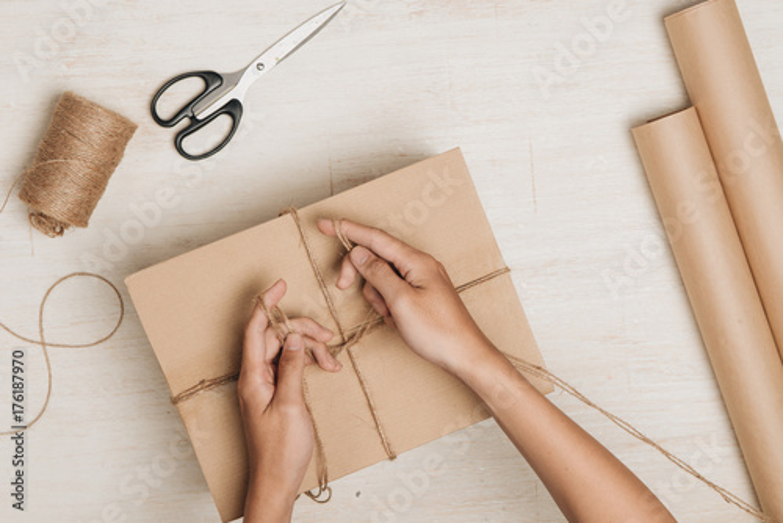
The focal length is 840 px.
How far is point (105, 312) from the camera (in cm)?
72.4
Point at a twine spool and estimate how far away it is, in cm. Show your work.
Location: (74, 165)
Opposite edges: (43, 232), (101, 107)
Size in pixels = sqrt((101 - 43)^2 + (232 - 107)^2) = 138 px
True size ≈ 11.2 cm
Depth = focal length * true size / size in pixels = 840 * 11.2 / 138 = 68.2 cm
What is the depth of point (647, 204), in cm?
75.9
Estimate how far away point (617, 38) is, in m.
0.758
